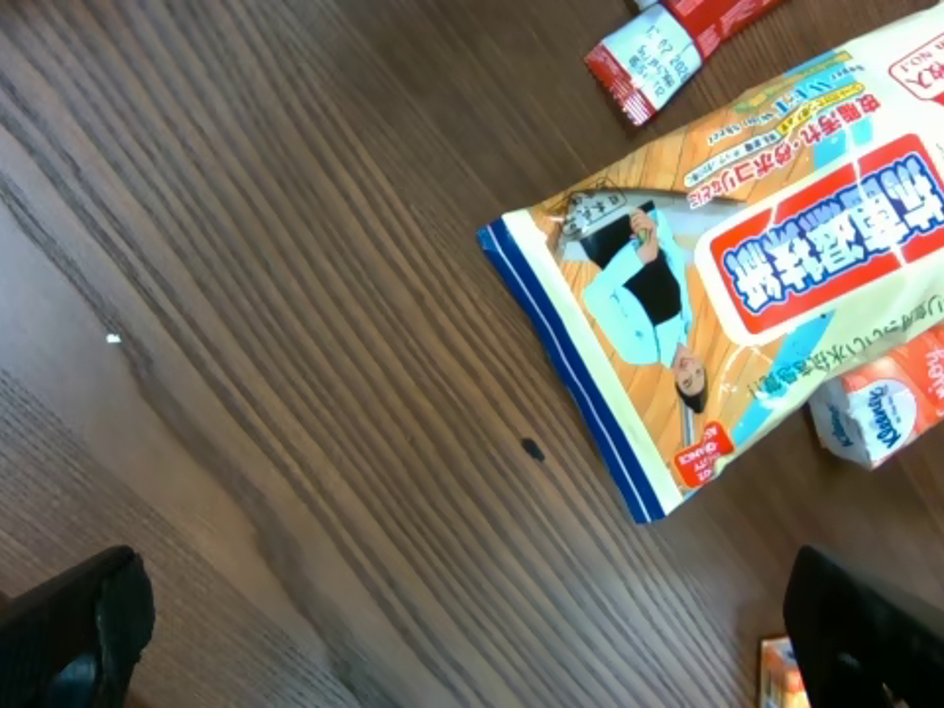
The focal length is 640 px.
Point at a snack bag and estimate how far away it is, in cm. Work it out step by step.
Position in the image: (854, 213)
Opposite edges: (746, 92), (886, 352)
Span in pixels = √((886 − 746)² + (352 − 92)²) = 295 px
Actual span ≈ 11.2 cm
Depth = focal length × actual span / span in pixels = 640 × 11.2 / 295 = 24.3 cm
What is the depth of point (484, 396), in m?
0.262
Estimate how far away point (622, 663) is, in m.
0.302
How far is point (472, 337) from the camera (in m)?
0.256
